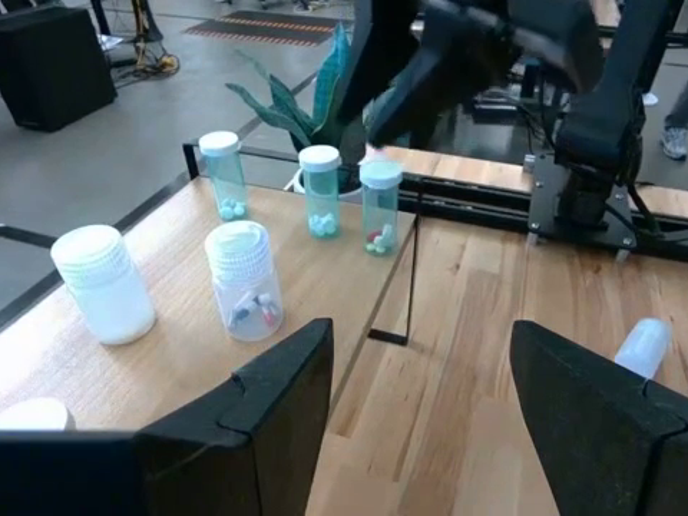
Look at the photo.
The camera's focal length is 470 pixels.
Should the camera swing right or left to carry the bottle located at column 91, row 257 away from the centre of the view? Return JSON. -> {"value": "right"}
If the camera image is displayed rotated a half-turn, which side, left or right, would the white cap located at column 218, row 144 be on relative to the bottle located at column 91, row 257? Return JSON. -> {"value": "left"}
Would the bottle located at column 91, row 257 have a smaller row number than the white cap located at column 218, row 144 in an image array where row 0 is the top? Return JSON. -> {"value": "no"}
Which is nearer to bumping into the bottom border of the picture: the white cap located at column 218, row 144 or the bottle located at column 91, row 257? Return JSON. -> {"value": "the bottle"}
